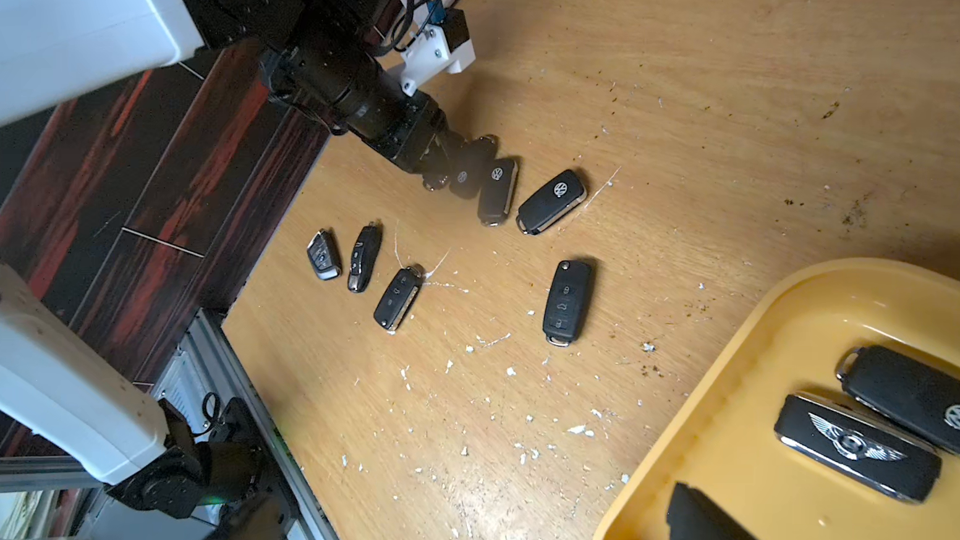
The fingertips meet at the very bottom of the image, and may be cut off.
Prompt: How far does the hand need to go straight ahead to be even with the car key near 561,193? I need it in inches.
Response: 12 in.

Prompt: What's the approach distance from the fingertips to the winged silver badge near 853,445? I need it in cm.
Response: 10 cm.

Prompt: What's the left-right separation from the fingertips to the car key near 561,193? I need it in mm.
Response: Right 86 mm.

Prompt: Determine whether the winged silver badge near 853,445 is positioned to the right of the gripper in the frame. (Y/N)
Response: Y.

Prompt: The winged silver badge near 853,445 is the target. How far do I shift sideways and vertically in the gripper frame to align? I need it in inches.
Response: Right 8 in, down 4 in.

